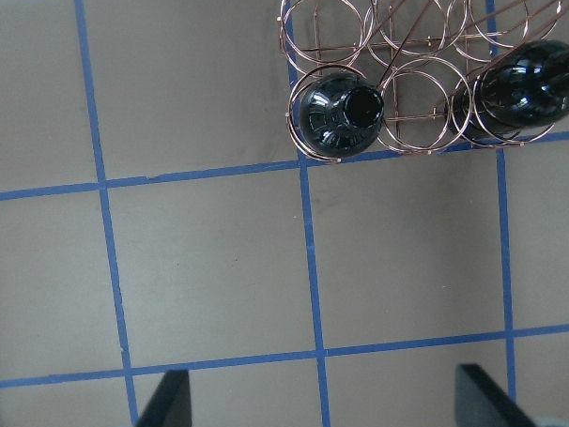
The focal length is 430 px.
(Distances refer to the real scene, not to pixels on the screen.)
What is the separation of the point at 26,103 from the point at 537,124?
0.549m

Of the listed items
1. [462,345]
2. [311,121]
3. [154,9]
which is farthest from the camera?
[462,345]

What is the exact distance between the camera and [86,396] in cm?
56.2

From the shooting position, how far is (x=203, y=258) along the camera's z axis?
1.772ft

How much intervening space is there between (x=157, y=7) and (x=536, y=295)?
1.901ft

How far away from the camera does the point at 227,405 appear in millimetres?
559

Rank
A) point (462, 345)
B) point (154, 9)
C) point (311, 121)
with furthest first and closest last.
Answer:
1. point (462, 345)
2. point (154, 9)
3. point (311, 121)

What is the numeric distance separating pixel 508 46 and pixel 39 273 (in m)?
0.632

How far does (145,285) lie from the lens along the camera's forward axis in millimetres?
545

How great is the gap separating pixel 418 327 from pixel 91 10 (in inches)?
21.68

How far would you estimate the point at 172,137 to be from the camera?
52.5cm

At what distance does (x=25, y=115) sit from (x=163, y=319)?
29.9 centimetres

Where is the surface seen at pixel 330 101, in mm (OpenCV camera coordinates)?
(36, -87, 339)

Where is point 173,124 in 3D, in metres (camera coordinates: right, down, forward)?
(-0.134, -0.107, 0.524)

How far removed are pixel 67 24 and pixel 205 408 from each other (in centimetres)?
50.1

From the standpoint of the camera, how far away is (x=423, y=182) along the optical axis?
1.724ft

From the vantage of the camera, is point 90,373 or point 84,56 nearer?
point 84,56

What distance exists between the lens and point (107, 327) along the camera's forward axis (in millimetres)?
551

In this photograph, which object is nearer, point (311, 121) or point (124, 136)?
point (311, 121)

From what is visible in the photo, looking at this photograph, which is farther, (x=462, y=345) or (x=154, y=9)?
(x=462, y=345)

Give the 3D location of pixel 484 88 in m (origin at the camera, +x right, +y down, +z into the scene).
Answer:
(0.180, -0.113, 0.387)

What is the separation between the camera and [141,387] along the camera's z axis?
0.559m

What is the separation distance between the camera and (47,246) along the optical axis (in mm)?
542
